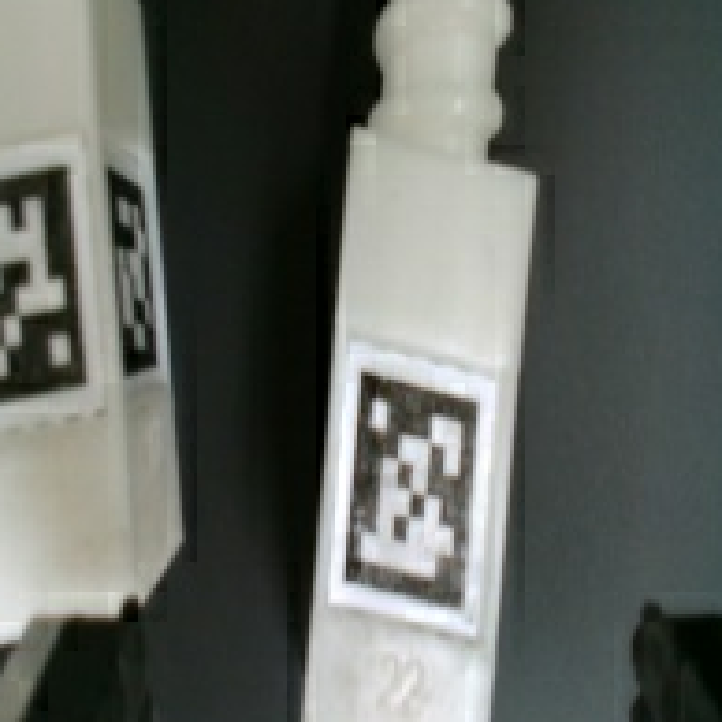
**Guess how far pixel (597, 39) is from the lens.
Options: 22 centimetres | 13 centimetres | 7 centimetres | 39 centimetres**
13 centimetres

**Checking: how far is pixel (307, 91) from my camera right now?
Options: 24 centimetres | 6 centimetres | 12 centimetres | 47 centimetres**
12 centimetres

**I'm wondering how far pixel (202, 437) is from pixel (697, 511).
Options: 5 centimetres | 11 centimetres**
11 centimetres

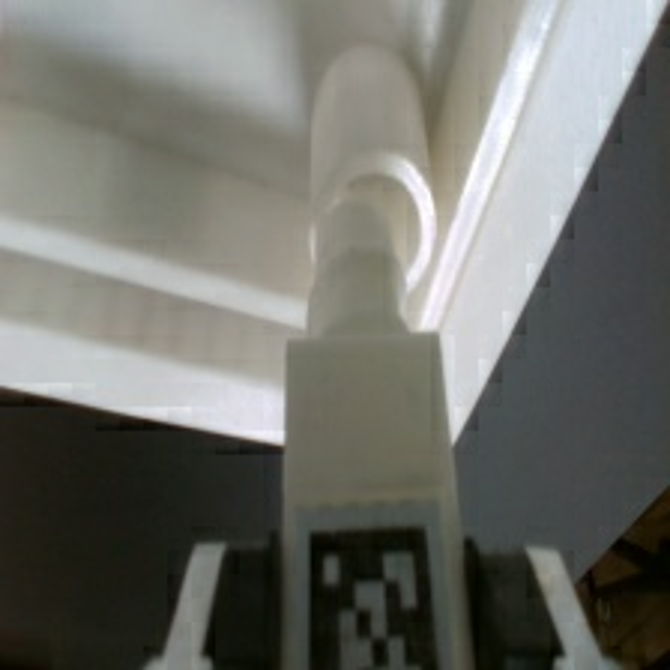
**Guess how far pixel (551, 133) is from the lens.
Options: 11 centimetres | 7 centimetres**
11 centimetres

**Checking: how far is pixel (542, 216) from my camera right now?
Options: 12 centimetres | 48 centimetres | 24 centimetres | 97 centimetres**
12 centimetres

**I'm wondering how far pixel (82, 459) is from pixel (542, 216).
Options: 99 centimetres | 216 centimetres | 46 centimetres | 21 centimetres**
21 centimetres

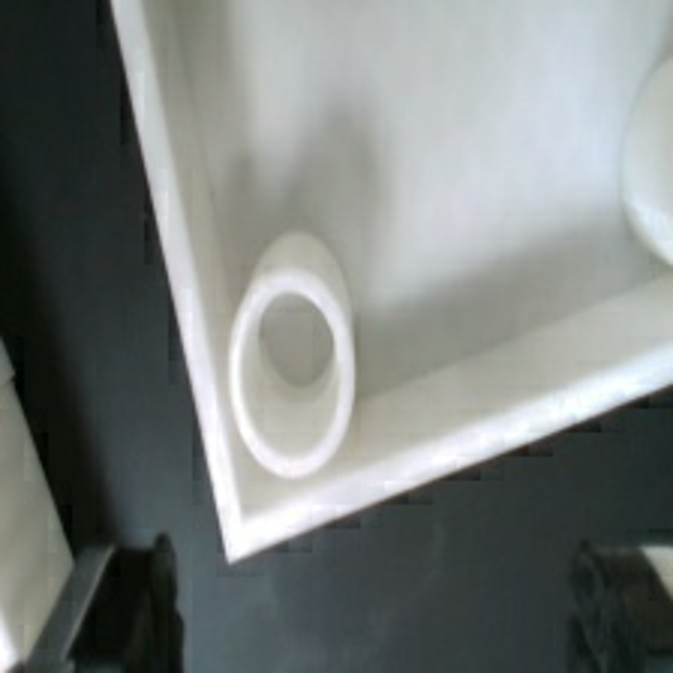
**Guess how far pixel (641, 383) is from the lens.
Options: 6 centimetres | 4 centimetres | 8 centimetres | 12 centimetres**
12 centimetres

**Checking: how far is pixel (7, 416) from my camera right now?
Options: 5 centimetres | 8 centimetres | 15 centimetres | 26 centimetres**
15 centimetres

**I'm wondering how far pixel (485, 310) is from pixel (437, 587).
Options: 2 centimetres | 6 centimetres | 3 centimetres | 10 centimetres**
6 centimetres

